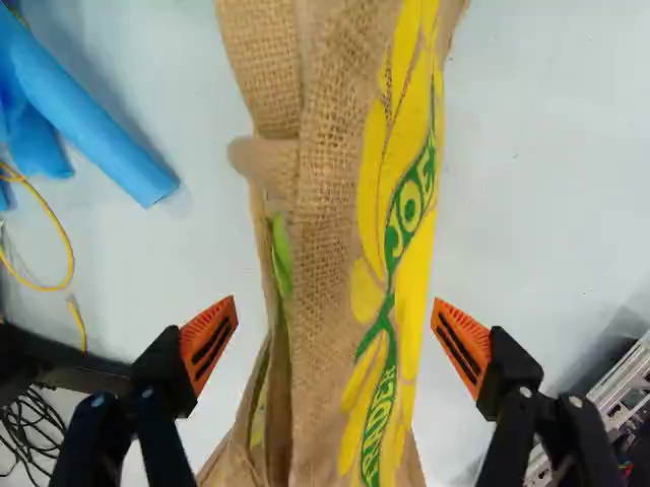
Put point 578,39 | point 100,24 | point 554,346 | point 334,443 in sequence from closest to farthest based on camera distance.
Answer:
point 334,443 → point 578,39 → point 100,24 → point 554,346

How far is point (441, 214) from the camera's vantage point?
0.345 metres

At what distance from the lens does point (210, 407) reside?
48.7cm

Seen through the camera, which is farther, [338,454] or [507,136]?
[507,136]

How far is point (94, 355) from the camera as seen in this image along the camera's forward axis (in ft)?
1.545

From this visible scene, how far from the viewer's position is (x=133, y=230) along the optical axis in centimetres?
39.1

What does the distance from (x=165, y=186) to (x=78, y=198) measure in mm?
190

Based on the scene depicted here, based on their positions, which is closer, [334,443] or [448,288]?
[334,443]

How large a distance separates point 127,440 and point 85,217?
447mm

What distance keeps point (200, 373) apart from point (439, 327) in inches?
5.95

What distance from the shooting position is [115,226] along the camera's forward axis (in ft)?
1.286

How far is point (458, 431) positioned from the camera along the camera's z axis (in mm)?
456

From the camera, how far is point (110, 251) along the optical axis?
40.6cm

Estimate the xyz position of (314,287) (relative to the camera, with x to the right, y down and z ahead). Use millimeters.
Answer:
(-7, 12, 88)

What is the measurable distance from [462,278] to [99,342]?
2.225 feet

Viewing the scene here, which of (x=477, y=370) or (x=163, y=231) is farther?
(x=163, y=231)

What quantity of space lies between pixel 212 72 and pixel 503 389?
439mm

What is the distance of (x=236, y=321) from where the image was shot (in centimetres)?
17.8

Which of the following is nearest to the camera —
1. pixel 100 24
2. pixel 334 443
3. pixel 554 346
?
pixel 334 443

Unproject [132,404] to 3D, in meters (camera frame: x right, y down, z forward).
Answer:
(-0.085, 0.064, 0.101)

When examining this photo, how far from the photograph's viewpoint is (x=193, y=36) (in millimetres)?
308

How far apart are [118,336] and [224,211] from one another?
0.342m

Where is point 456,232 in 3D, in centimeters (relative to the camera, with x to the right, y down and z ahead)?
(17.9, -3.1, 35.3)
